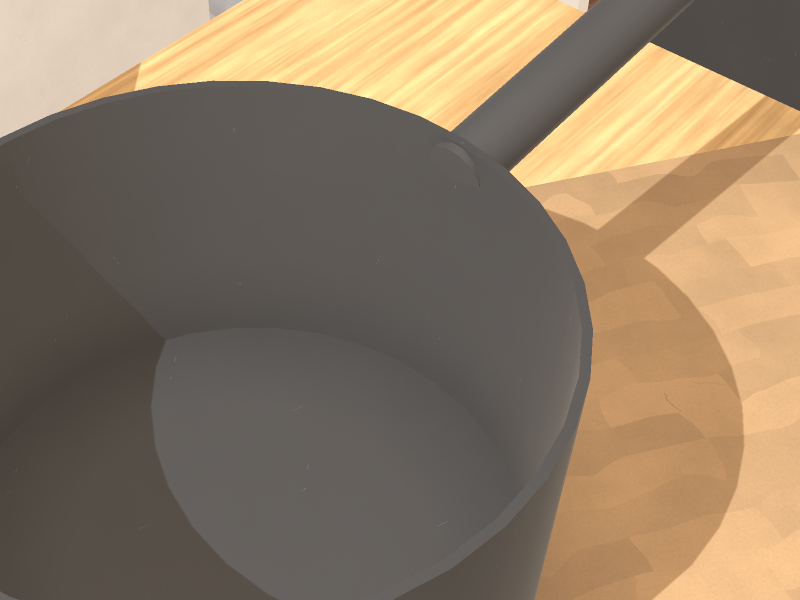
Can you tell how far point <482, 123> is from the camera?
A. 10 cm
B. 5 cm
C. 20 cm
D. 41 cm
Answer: D
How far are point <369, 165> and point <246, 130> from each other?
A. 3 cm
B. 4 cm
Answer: B
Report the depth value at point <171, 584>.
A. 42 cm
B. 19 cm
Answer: A
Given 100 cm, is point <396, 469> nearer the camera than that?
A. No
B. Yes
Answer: B
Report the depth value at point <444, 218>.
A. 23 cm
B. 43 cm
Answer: B
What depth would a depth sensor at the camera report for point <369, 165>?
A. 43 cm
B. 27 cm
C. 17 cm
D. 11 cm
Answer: A
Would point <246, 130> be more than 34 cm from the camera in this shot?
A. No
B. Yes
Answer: B
